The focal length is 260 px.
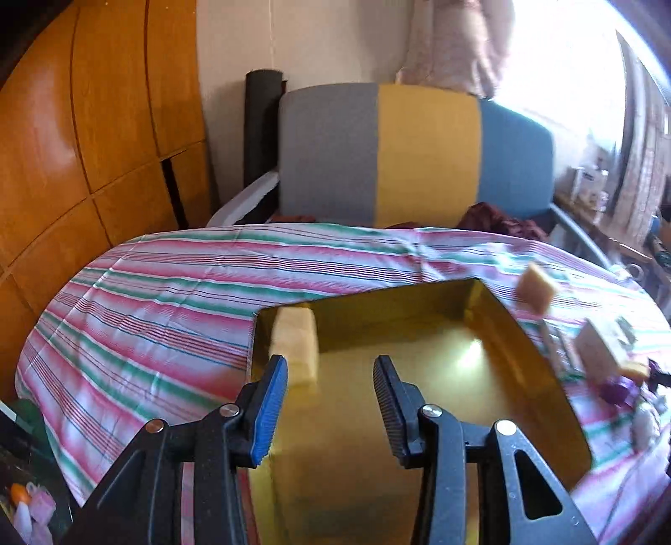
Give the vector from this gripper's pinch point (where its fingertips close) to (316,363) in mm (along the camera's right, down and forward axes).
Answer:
(-14, 40, 140)

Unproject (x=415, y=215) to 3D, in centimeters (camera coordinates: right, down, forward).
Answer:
(31.4, -28.4, 87.8)

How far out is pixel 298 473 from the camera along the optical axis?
18.3cm

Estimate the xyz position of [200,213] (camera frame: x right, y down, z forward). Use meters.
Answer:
(-0.644, -0.400, 1.133)

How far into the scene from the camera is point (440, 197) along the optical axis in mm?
825

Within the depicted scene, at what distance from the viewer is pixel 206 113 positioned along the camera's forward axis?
986mm

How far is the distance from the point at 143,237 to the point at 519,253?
90.1 cm

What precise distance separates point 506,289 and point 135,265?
73.1 centimetres

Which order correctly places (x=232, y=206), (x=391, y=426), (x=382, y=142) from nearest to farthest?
1. (x=391, y=426)
2. (x=232, y=206)
3. (x=382, y=142)

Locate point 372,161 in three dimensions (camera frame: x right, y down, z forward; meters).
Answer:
(0.149, -0.465, 0.816)

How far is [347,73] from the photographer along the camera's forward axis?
2.691 feet

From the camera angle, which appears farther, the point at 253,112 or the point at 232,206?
the point at 253,112

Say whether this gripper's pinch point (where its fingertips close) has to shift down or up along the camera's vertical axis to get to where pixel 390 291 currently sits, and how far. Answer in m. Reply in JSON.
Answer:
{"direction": "up", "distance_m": 0.037}

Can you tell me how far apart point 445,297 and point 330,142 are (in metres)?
0.768

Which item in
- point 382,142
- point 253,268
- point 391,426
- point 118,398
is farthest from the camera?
point 382,142

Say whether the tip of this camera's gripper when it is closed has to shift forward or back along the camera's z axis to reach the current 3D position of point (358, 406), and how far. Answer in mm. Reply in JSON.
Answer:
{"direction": "forward", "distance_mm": 100}

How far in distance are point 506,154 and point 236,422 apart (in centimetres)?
107.0

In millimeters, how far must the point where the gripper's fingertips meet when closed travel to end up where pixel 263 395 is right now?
52

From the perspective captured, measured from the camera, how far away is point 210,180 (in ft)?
3.887

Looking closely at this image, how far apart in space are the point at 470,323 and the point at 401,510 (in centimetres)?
23.6

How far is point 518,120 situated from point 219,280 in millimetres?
1115

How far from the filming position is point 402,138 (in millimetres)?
755

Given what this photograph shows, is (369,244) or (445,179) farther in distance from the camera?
(445,179)

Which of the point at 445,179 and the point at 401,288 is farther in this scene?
the point at 445,179

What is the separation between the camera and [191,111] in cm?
88.3

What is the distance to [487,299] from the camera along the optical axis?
0.904ft

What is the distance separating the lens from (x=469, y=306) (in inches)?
11.94
